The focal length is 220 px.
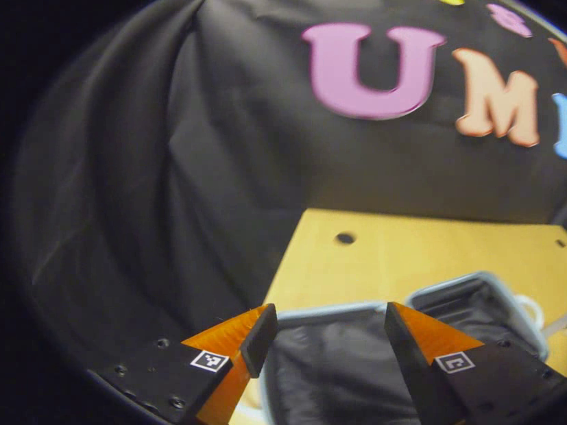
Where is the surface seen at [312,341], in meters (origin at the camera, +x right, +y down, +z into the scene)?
(0.030, 0.210, 0.264)

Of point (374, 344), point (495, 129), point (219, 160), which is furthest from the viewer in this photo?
point (219, 160)

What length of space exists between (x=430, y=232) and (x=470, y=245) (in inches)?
5.19

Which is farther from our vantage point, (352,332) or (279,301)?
(279,301)

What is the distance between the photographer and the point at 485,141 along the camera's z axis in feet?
1.19

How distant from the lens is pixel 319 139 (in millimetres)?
528

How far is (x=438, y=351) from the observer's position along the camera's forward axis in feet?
0.20

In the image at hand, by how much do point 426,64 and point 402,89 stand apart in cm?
9.9

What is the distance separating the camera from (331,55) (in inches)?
14.82

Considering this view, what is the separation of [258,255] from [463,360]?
0.82 m

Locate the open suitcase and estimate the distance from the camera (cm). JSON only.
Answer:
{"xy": [334, 378], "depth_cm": 20.7}

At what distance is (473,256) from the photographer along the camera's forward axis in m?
0.39

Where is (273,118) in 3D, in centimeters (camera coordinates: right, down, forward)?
(-3.7, -27.8, 52.9)

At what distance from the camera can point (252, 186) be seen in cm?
68.5

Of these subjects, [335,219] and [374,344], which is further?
[335,219]

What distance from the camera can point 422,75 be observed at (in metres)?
0.33

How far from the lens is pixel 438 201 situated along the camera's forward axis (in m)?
0.51

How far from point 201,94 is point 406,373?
29.49 inches
